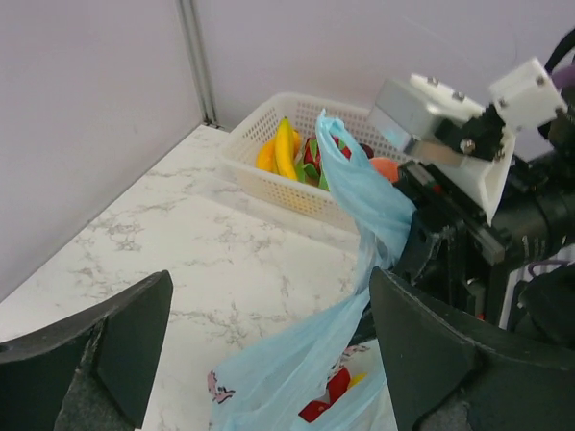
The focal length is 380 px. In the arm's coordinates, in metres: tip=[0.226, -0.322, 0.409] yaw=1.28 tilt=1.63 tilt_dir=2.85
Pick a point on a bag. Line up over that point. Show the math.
Bag: at (262, 387)
Going straight down, the gripper lands at: (284, 379)
Offset right in the image ≈ -0.015 m
Offset up in the image ≈ 0.000 m
Image right, in the arm's axes = (cos(yaw), sin(yaw)) = (cos(1.28), sin(1.28)) = (0.287, 0.958)
Image up, in the arm's axes = (-sin(yaw), cos(yaw)) = (-0.958, 0.287)
Move = offset right × image right + offset up × image up = -0.015 × (0.287, 0.958) + 0.000 × (-0.958, 0.287) = (-0.004, -0.014) m
Target = tip + move = (0.226, -0.322) + (-0.004, -0.014) = (0.222, -0.336) m
Length of the move = √((-0.004)² + (-0.014)²) = 0.015 m
Lined up before the move (within 0.02 m)? 0.015 < 0.02, so yes
